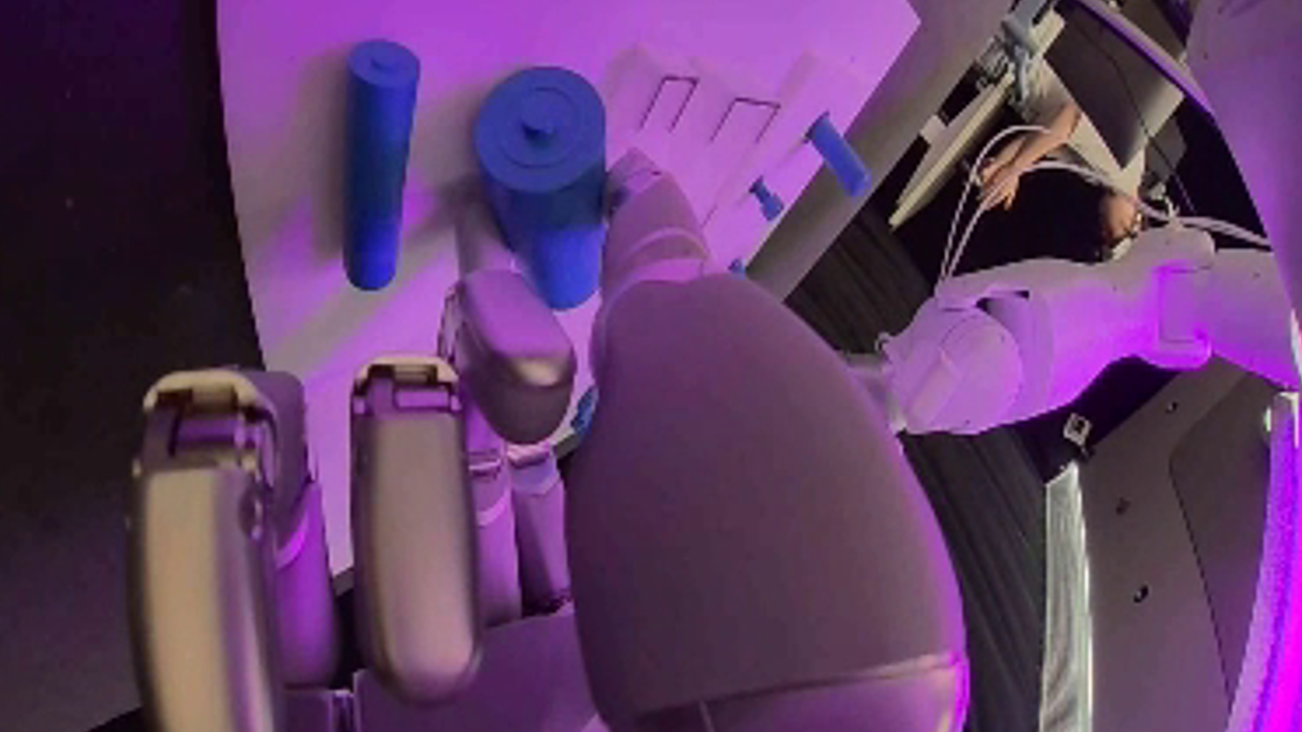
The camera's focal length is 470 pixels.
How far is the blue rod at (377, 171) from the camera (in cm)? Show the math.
Actual size ~ 4.8 cm
Opposite edges: (372, 289), (384, 44)
Size in the image = sqrt((384 - 372)**2 + (289 - 44)**2) = 245 px
Depth = focal length * actual size / size in the image = 470 * 4.8 / 245 = 9.2 cm
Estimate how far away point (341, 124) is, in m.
0.091
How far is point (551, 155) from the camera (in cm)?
11.4
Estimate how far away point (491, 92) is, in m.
0.113
